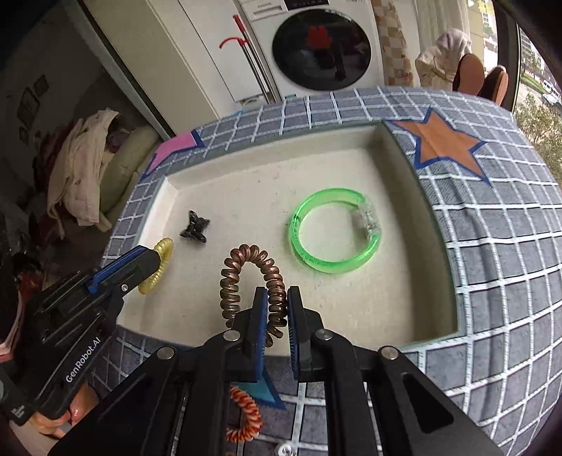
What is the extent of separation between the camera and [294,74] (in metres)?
0.87

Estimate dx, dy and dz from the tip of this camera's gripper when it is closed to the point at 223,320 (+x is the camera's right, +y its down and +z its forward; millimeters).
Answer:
(-44, 31, 39)

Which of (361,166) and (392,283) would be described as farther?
(361,166)

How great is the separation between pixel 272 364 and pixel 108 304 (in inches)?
4.70

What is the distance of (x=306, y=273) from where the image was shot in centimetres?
16.6

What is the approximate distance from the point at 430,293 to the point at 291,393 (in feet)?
0.40

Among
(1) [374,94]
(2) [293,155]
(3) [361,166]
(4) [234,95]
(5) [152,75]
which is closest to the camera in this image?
(3) [361,166]

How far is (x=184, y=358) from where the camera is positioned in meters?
0.06

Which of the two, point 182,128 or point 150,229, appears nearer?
point 150,229

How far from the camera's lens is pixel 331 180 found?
0.20 metres

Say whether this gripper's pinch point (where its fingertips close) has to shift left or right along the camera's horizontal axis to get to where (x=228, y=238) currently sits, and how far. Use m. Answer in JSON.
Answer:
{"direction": "left", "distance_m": 0.047}

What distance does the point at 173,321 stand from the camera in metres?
0.18

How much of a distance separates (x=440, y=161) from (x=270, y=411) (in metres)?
0.29

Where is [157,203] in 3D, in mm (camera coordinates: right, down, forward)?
(-155, -47, 253)

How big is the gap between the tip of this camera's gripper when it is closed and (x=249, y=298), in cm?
4.8

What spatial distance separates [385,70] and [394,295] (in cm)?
127.6

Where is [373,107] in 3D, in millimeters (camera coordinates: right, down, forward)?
(146, -196, 252)

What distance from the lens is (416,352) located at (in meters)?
0.11

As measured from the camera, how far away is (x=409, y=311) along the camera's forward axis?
126 mm

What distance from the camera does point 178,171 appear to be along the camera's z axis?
262 mm

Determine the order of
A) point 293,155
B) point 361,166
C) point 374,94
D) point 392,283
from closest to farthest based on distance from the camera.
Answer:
point 392,283, point 361,166, point 293,155, point 374,94

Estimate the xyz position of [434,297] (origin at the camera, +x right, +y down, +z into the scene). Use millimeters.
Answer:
(110, 40, 116)

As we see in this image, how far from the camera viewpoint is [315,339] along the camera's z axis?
0.07 meters

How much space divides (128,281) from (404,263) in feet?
0.65

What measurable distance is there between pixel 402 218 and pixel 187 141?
39.7 centimetres

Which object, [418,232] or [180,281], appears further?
[180,281]

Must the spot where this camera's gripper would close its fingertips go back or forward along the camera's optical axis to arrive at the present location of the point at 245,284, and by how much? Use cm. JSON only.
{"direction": "forward", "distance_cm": 4.9}
